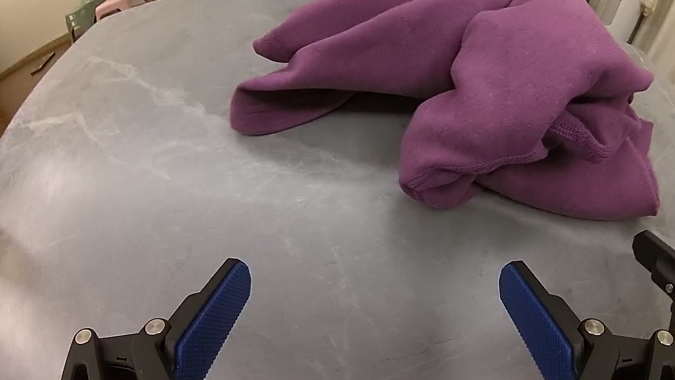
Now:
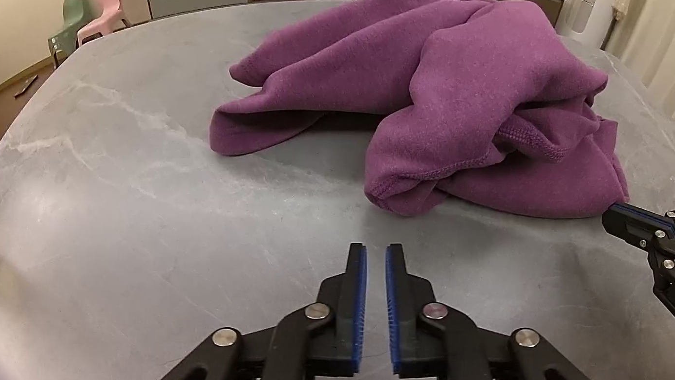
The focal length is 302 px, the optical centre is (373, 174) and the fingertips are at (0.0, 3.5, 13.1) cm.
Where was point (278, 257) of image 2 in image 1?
[300, 250]
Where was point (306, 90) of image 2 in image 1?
[337, 67]
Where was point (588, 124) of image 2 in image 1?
[632, 124]
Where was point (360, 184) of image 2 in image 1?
[392, 171]
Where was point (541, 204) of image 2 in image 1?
[577, 203]
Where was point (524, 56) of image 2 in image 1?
[577, 48]
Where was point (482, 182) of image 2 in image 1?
[520, 177]
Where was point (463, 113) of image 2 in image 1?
[514, 104]
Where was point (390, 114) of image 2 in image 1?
[429, 99]
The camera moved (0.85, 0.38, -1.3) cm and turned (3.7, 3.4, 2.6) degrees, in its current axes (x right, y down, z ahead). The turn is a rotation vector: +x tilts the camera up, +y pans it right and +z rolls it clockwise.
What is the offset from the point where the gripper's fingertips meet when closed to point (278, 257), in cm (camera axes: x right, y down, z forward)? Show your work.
Match in image 1: (300, 250)
Lens distortion: too large to triangulate
Depth by eye ≈ 15.8 cm
Right of the camera ≈ -5.3 cm
Down from the camera ≈ 4.7 cm
From the fingertips = (right, down, depth) - fingertips = (-5.3, 4.7, 15.8) - (0.0, 3.5, 13.1) = (-5.3, 1.2, 2.7) cm
Between the fingers? no
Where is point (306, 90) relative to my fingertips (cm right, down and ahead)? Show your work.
Match in image 1: (337, 67)
Lens distortion: small
Corrected for the turn = (337, 67) rotated by (-3.7, -3.4, -2.6) degrees = (315, 90)
Parallax in x = 315 - 306 = 9 px, too small to triangulate
Depth by eye ≈ 19.1 cm
Right of the camera ≈ -4.4 cm
Down from the camera ≈ -5.6 cm
From the fingertips = (right, down, depth) - fingertips = (-4.4, -5.6, 19.1) - (0.0, 3.5, 13.1) = (-4.4, -9.1, 6.0) cm
Between the fingers? no
